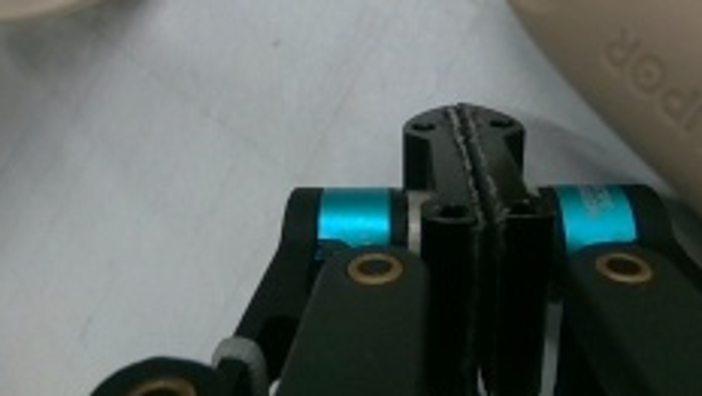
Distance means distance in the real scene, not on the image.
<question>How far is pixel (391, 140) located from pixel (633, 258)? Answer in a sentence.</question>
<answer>The distance from pixel (391, 140) to pixel (633, 258) is 6.4 cm.</answer>
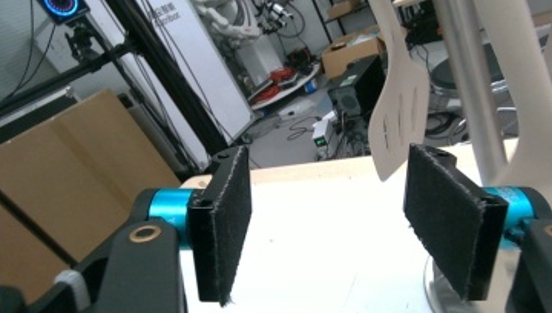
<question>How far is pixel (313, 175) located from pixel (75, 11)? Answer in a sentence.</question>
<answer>The distance from pixel (313, 175) to pixel (75, 11) is 111.2 cm.</answer>
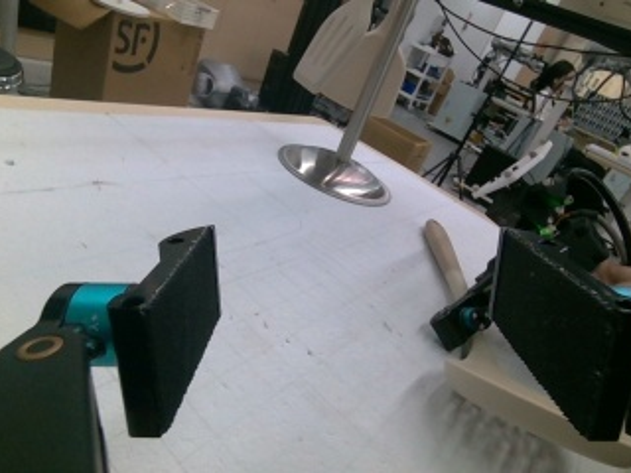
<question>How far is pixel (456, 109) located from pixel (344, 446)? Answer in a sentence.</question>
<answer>The distance from pixel (456, 109) to pixel (344, 446) is 473.6 cm.</answer>
